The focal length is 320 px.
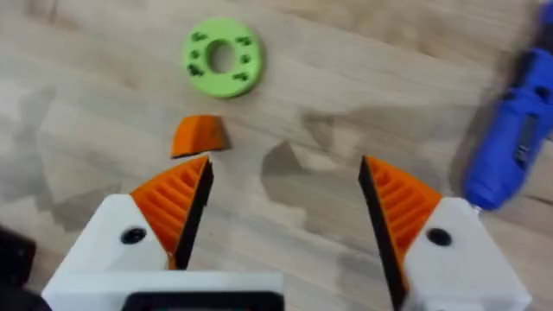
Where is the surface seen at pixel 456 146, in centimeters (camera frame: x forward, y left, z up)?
(33.7, -18.9, 0.5)

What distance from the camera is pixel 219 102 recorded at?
0.37 m

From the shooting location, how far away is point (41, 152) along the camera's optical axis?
411 millimetres

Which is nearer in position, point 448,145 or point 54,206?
point 448,145

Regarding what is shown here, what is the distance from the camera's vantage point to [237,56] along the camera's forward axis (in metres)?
0.36

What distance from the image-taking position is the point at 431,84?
338 millimetres

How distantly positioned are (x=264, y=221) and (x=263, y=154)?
0.08m

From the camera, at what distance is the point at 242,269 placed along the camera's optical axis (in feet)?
1.25

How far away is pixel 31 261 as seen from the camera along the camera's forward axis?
1.376 feet

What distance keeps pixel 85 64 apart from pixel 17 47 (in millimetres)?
100

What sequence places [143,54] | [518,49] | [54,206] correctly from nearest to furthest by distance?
[518,49] < [143,54] < [54,206]

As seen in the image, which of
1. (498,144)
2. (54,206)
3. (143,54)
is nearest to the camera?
(498,144)

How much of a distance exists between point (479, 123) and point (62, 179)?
503mm

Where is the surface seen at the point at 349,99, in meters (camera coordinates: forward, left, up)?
(0.351, -0.077, 0.057)

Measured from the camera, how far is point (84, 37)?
39.4 cm

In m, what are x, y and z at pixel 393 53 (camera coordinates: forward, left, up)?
(0.342, -0.123, 0.106)

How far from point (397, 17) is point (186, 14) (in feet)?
0.79

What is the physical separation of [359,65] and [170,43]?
22.2cm

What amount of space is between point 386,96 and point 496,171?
0.417 feet

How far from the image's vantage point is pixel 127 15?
384 mm

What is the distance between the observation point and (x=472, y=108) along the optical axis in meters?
0.33

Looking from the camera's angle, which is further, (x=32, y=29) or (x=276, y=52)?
(x=32, y=29)

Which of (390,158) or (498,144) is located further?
(390,158)
